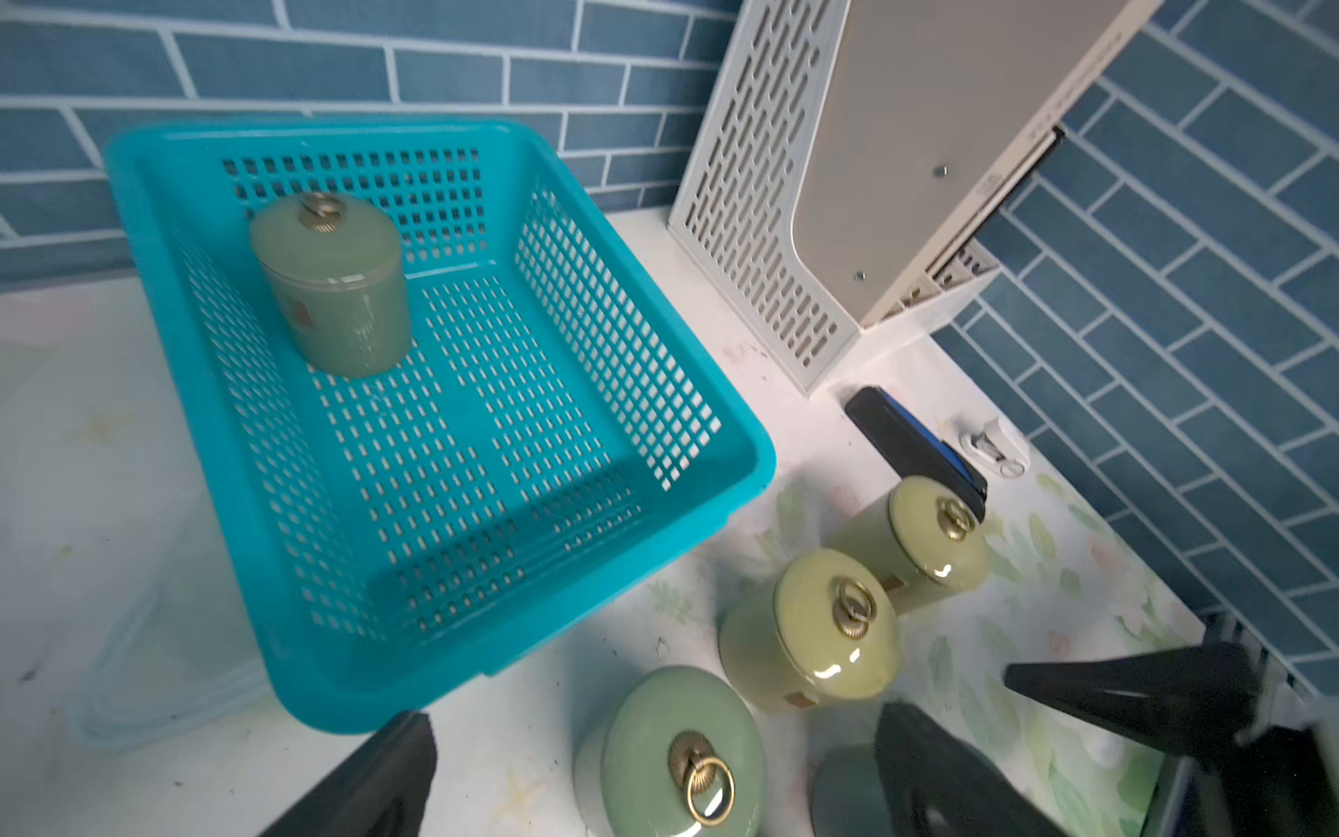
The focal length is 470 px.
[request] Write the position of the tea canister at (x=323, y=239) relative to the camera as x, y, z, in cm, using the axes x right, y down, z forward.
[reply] -20.3, -12.0, 28.6
